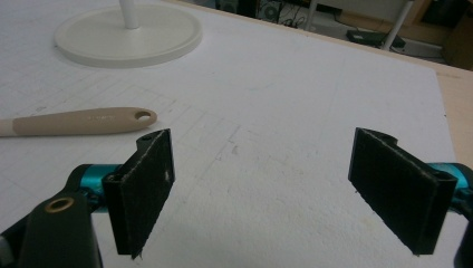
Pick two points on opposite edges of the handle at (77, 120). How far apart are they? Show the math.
True span ~ 2.1 cm
Edges: (77, 111), (79, 134)
Span in pixels = sqrt((79 - 77)**2 + (134 - 111)**2) = 23 px
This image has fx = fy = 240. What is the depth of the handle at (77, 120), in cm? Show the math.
Distance from the camera = focal length * true span / span in pixels = 240 * 2.1 / 23 = 21.9 cm
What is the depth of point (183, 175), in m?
0.19
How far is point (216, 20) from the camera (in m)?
0.43
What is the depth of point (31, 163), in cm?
19.2
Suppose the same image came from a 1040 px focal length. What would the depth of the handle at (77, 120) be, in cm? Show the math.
Distance from the camera = focal length * true span / span in pixels = 1040 * 2.1 / 23 = 95.0 cm
